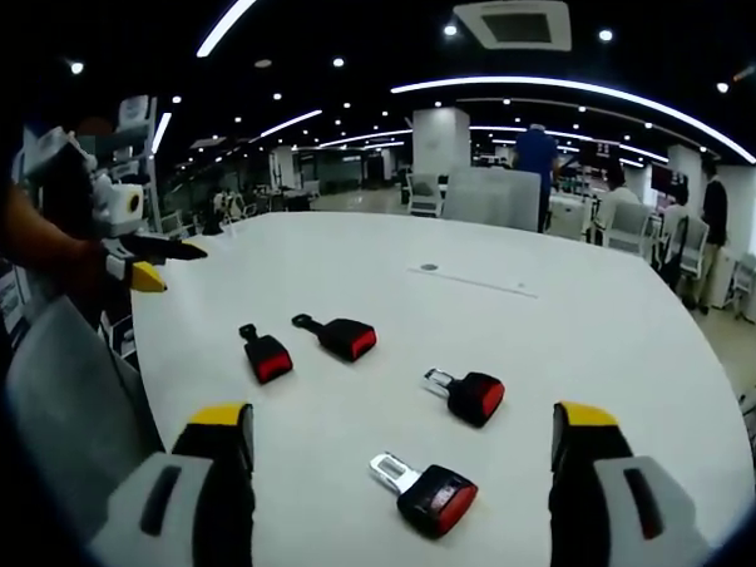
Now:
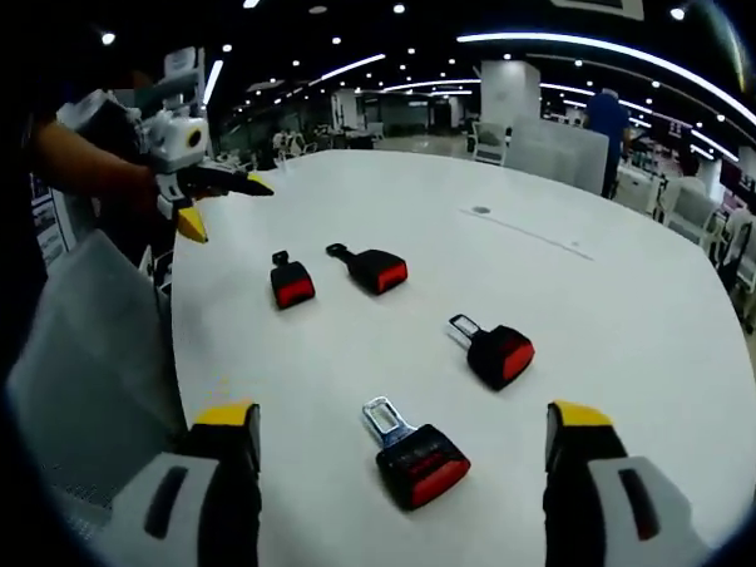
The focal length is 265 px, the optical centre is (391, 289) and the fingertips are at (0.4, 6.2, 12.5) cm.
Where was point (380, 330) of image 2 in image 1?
[361, 393]
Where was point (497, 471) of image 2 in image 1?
[499, 491]
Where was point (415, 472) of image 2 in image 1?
[435, 504]
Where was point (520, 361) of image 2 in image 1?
[494, 400]
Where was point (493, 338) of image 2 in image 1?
[466, 384]
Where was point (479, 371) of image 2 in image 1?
[460, 414]
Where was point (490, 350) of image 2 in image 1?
[467, 395]
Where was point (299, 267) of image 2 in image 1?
[272, 341]
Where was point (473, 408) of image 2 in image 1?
[462, 445]
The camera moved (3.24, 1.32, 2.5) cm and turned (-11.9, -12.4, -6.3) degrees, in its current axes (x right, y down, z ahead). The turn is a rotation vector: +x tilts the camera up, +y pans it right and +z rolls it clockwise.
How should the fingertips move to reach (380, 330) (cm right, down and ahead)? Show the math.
In image 1: (361, 393)
Lens distortion: too large to triangulate
Estimated depth ≈ 26.6 cm
Right of the camera = (x - centre x) * depth / focal length = (380 - 391) * 26.6 / 265 = -1.1 cm
Down from the camera = (y - centre y) * depth / focal length = (330 - 289) * 26.6 / 265 = 4.1 cm
Offset = (right, down, depth) - fingertips = (-1.1, 4.1, 26.6) - (0.4, 6.2, 12.5) = (-1.5, -2.1, 14.1) cm
Would the fingertips close on that exact spot? no
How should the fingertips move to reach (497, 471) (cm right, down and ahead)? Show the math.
In image 1: (499, 491)
Lens distortion: large, but it mostly cancels out here
Without the rotation = (499, 491) rotated by (11.9, 12.4, 6.3) degrees = (533, 443)
Parallax in x = 533 - 497 = 36 px
Pixels from centre = 533 - 391 = 142 px
Depth = (focal length * move right - pixels from centre * move ahead) / parallax = (265 * 3.24 - 142 * 2.5) / 36 = (858.6 - 355) / 36 = 503.6 / 36 = 14.0 cm
Right of the camera ≈ 7.2 cm
Down from the camera ≈ 12.5 cm
Offset = (right, down, depth) - fingertips = (7.2, 12.5, 14.0) - (0.4, 6.2, 12.5) = (6.8, 6.3, 1.5) cm
Would the fingertips close on that exact spot? no
